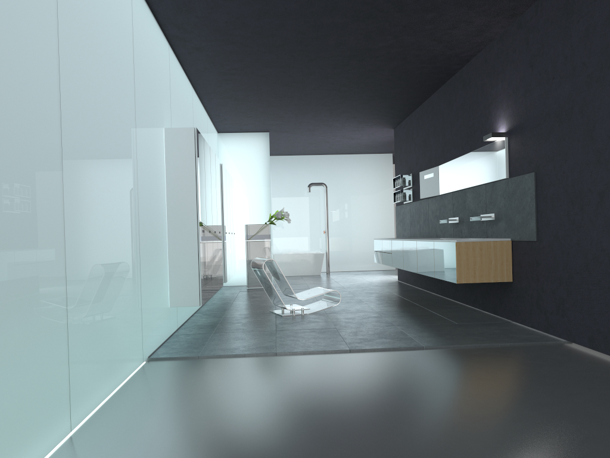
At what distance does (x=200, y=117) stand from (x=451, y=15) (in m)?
5.16

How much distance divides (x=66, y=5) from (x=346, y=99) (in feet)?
23.5

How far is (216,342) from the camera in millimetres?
6094

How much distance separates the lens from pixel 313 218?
1697 centimetres

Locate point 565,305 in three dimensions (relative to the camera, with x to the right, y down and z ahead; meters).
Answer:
(2.76, 0.68, 5.60)

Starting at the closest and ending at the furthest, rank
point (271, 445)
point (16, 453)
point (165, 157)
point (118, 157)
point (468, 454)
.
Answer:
point (16, 453) → point (468, 454) → point (271, 445) → point (118, 157) → point (165, 157)

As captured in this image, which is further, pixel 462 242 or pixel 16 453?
pixel 462 242

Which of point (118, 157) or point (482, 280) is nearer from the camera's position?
point (118, 157)

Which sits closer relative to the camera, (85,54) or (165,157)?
(85,54)

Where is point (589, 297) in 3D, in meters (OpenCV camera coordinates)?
(2.78, 0.55, 5.17)

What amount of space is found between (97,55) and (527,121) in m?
4.81

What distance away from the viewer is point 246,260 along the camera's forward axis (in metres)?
12.2

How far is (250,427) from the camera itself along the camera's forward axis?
3.38m

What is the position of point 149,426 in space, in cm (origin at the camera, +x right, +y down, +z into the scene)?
(-102, 121, 344)

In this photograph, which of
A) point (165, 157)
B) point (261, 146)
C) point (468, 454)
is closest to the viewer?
point (468, 454)

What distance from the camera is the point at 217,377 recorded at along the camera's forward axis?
4.63m

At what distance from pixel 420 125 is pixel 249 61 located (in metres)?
4.42

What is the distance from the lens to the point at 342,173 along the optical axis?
1701cm

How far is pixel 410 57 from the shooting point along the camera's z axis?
7.82 meters

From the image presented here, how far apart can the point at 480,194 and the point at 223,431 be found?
18.8ft

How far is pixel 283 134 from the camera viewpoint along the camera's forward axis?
44.1 feet

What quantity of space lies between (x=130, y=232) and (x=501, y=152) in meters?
4.83

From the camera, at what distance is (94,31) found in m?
4.02
